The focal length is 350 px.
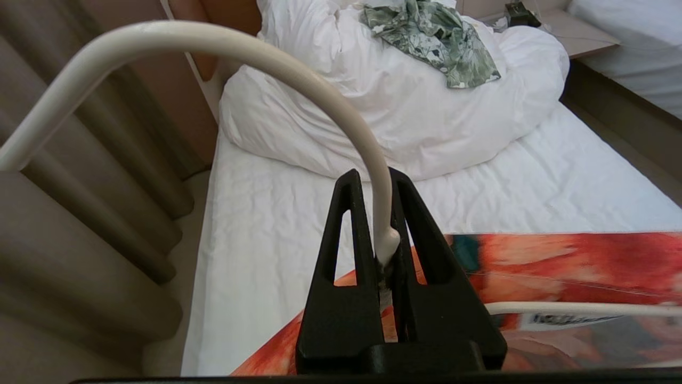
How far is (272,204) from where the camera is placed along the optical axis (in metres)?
1.028

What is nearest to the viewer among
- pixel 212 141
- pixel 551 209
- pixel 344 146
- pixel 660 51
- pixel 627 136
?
pixel 551 209

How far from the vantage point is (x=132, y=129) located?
62.92 inches

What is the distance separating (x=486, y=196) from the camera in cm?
91.5

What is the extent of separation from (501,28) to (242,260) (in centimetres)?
162.9

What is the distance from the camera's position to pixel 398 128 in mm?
932

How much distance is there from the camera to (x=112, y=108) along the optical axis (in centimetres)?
147.8

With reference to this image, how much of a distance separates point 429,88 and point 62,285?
1.117m

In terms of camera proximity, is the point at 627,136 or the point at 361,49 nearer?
the point at 361,49

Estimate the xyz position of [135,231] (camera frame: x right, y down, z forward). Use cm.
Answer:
(-83.0, 13.4, 138.9)

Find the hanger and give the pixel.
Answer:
[223, 47]

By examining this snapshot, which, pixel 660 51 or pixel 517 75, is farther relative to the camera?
pixel 660 51

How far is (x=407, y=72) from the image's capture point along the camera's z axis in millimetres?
872

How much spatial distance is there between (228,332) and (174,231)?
113.1cm

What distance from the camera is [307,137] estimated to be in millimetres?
1050

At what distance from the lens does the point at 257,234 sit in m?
0.955

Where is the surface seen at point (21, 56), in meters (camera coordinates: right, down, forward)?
(-1.067, -0.473, 1.148)

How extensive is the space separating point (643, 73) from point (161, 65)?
84.56 inches
